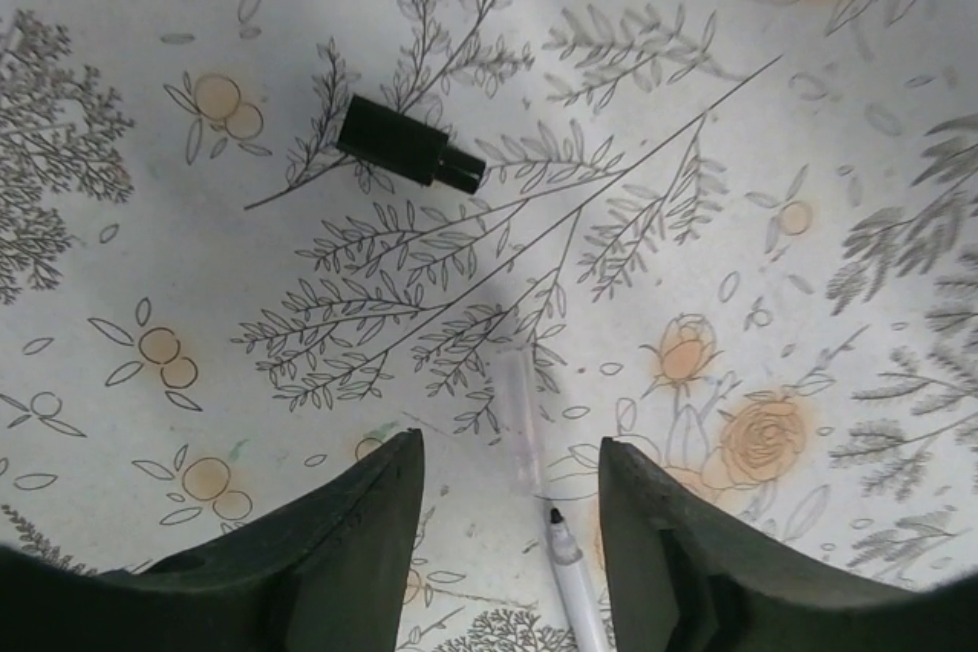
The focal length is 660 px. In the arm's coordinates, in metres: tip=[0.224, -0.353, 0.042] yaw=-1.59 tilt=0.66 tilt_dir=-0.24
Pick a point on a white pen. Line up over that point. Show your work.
White pen: pixel (562, 550)
Going straight down, the gripper lands at: (486, 415)
Error right in the picture ≈ 0.021 m
Error up in the picture ≈ -0.039 m
Picture right, in the arm's axes = (cos(yaw), sin(yaw)) = (cos(-1.59), sin(-1.59)) = (-0.019, -1.000)
Picture up, in the arm's axes = (-sin(yaw), cos(yaw)) = (1.000, -0.019)
Move = error right · picture right + error up · picture up = 0.021 · (-0.019, -1.000) + (-0.039) · (1.000, -0.019) = (-0.039, -0.020) m
New position = tip + move = (0.224, -0.353) + (-0.039, -0.020) = (0.185, -0.373) m
Length of the move = √((-0.039)² + (-0.020)²) = 0.044 m
Lined up already (within 0.02 m)? 0.044 ≥ 0.02, so no
